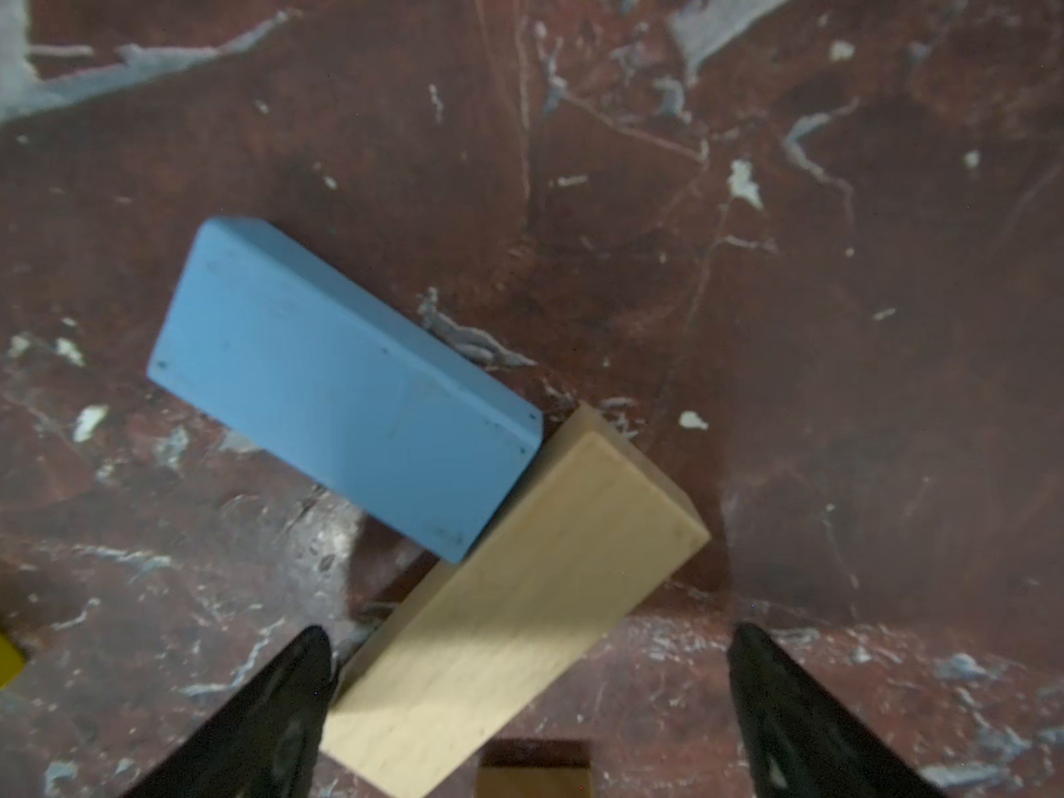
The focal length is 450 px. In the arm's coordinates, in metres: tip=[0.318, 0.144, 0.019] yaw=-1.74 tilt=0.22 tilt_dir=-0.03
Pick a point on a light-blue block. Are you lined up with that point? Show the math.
Light-blue block: at (282, 350)
Where the gripper would land: (531, 647)
Gap right in the image ≈ -0.040 m
Gap up in the image ≈ 0.060 m
Image right, in the arm's axes = (cos(yaw), sin(yaw)) = (cos(-1.74), sin(-1.74)) = (-0.168, -0.986)
Image up, in the arm's axes = (-sin(yaw), cos(yaw)) = (0.986, -0.168)
Move = gap right × image right + gap up × image up = -0.040 × (-0.168, -0.986) + 0.060 × (0.986, -0.168) = (0.066, 0.029) m
Target = tip + move = (0.318, 0.144) + (0.066, 0.029) = (0.384, 0.173) m
Distance to move = √(0.066² + 0.029²) = 0.072 m
Lined up (within 0.02 m)? 0.072 ≥ 0.02, so no
